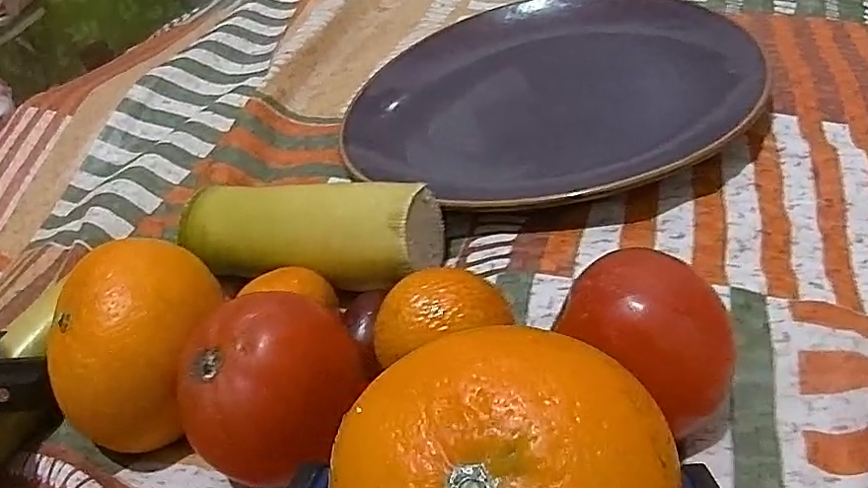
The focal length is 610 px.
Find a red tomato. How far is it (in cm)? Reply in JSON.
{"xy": [651, 332], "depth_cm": 12.6}
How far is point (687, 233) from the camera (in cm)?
19.1
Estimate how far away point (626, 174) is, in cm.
19.3
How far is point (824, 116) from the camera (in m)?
0.23
